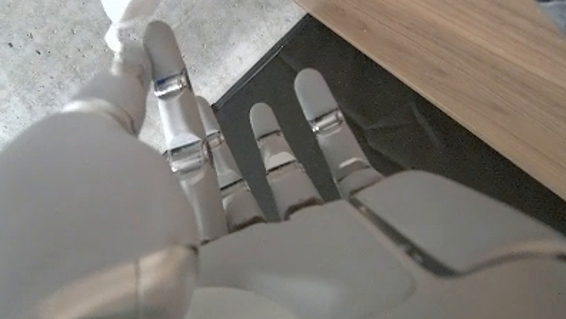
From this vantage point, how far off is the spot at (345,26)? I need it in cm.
66.0 centimeters
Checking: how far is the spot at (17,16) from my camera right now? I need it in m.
0.563 meters
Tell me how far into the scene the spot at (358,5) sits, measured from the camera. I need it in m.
0.549 meters
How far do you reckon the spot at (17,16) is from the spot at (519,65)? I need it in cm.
83.0 centimeters
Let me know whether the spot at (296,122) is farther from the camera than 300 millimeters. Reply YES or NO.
YES
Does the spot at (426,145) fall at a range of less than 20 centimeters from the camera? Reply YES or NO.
NO
